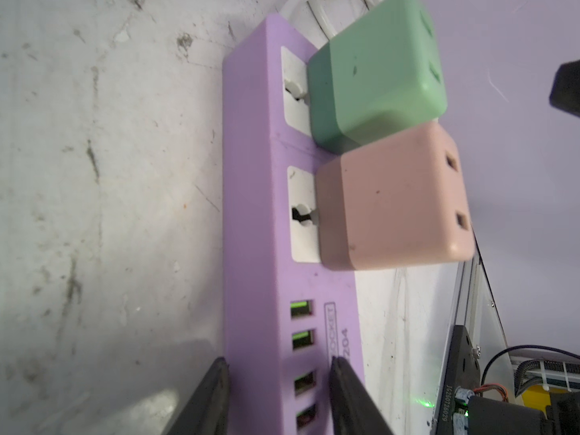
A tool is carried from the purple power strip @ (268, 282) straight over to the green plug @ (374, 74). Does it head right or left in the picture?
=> right
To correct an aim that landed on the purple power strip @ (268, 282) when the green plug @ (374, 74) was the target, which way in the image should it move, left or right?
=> right
